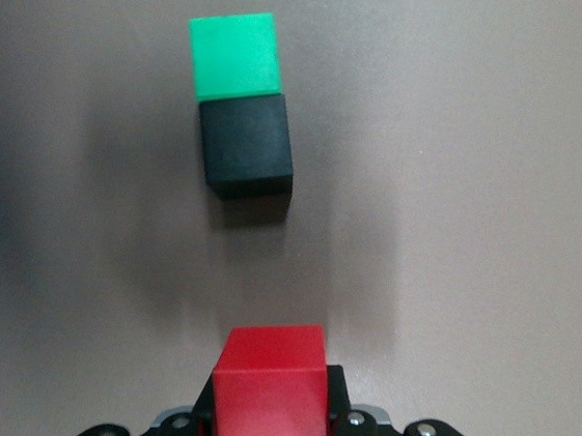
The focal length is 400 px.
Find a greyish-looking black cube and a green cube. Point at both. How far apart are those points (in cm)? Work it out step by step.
Greyish-looking black cube: at (247, 158), depth ≈ 16.1 cm
Green cube: at (233, 48), depth ≈ 16.5 cm
Offset across the image ≈ 4.7 cm
Depth offset = 16.5 - 16.1 = 0.4 cm
Distance = √(offset across the image² + depth offset²) = √(4.7² + 0.4²) = 4.7 cm
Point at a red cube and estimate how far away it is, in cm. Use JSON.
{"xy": [271, 371], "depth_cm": 12.1}
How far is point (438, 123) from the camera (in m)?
0.202
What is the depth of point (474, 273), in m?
0.198
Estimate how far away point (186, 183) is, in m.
0.194
